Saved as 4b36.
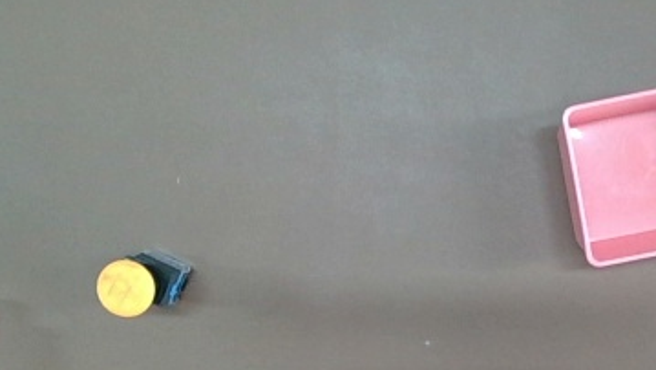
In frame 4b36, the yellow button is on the left.
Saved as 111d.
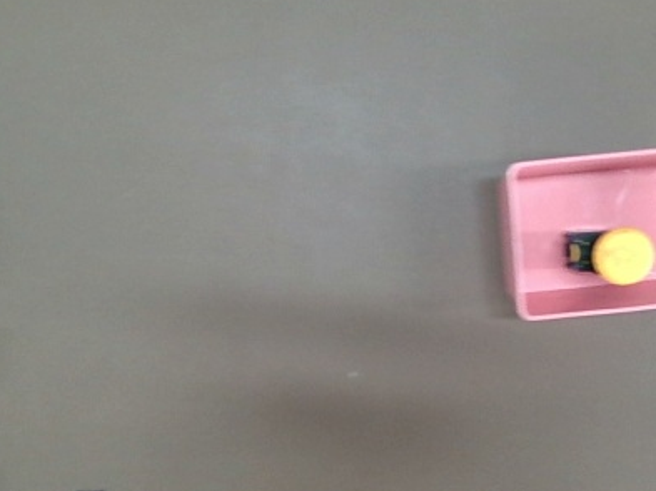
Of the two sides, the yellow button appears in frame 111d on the right.
